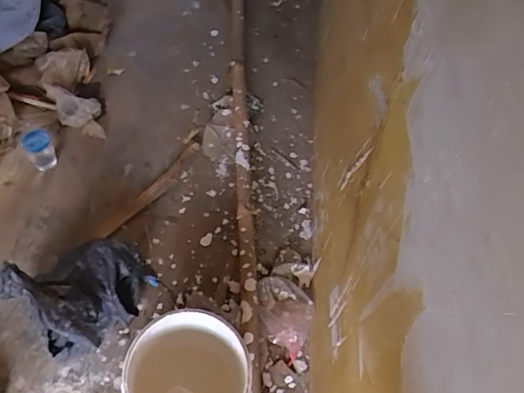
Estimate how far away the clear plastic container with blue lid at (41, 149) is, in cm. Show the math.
Endpoints: (31, 130), (49, 169)
Real size ≈ 9.6 cm
Size in the image = √((49 − 31)² + (169 − 130)²) = 43 px
Focal length ≈ 460 px
Depth = focal length × real size / size in the image = 460 × 9.6 / 43 = 102.7 cm
